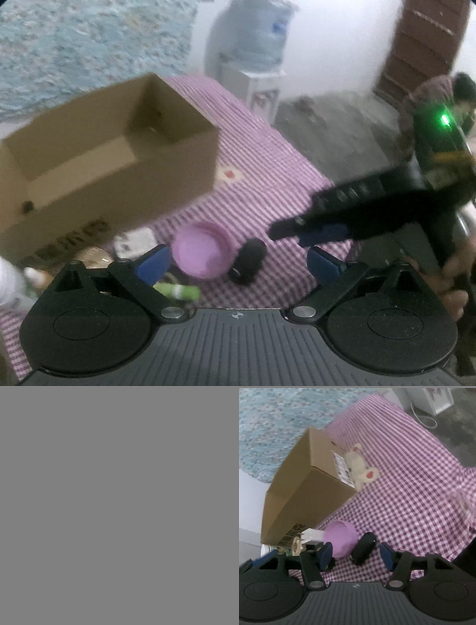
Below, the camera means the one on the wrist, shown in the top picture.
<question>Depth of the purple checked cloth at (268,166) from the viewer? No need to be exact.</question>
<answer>about 14 in</answer>
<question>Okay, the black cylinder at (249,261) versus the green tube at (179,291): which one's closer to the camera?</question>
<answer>the green tube</answer>
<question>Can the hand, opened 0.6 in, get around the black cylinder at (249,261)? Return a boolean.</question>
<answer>false</answer>
